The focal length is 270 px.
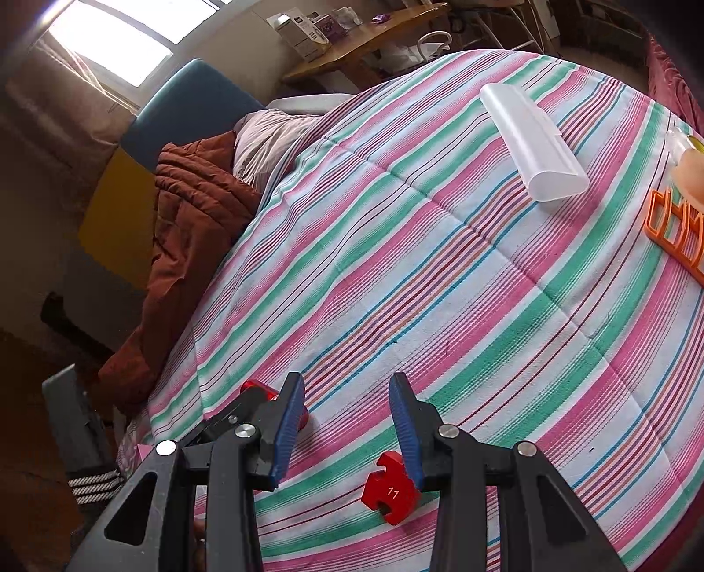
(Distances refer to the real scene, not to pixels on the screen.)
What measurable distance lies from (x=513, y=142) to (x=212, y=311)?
0.387 meters

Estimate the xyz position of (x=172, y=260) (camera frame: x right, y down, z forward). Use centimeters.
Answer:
(-27.8, -7.6, 36.6)

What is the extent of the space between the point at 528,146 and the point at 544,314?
0.401ft

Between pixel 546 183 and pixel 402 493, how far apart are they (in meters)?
0.216

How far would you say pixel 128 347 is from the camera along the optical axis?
36.4cm

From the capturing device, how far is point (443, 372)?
0.155 m

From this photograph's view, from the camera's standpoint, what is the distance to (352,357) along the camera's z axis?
197mm

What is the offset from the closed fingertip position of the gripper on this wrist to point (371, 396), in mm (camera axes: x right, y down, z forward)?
(16, 24, 48)

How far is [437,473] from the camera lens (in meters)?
0.063

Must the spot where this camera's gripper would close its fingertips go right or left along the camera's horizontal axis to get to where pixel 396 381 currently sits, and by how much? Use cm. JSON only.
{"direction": "right", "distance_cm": 2.0}

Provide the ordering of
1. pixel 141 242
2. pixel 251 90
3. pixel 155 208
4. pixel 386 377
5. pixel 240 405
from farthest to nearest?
1. pixel 251 90
2. pixel 141 242
3. pixel 155 208
4. pixel 386 377
5. pixel 240 405

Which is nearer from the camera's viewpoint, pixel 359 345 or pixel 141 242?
pixel 359 345

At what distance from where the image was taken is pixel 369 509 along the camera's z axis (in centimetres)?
14.3

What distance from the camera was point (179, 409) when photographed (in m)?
0.314

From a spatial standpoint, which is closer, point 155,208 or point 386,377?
point 386,377

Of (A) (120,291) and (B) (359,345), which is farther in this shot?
(A) (120,291)

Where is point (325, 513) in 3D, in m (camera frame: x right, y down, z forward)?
(-0.015, 0.152, 0.157)

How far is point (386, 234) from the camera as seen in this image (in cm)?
22.0

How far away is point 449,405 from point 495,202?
0.483ft

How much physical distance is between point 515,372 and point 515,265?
6.8cm

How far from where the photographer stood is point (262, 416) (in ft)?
0.285

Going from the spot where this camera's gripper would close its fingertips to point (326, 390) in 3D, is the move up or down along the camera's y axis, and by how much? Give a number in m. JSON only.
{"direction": "down", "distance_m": 0.027}

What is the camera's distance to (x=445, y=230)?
186mm

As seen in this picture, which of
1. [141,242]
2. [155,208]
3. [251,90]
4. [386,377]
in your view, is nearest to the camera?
[386,377]

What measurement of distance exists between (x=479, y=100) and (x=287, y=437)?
345 millimetres

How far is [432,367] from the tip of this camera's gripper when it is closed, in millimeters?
62

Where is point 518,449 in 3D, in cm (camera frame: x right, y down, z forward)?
(5.3, 4.4, 6.3)
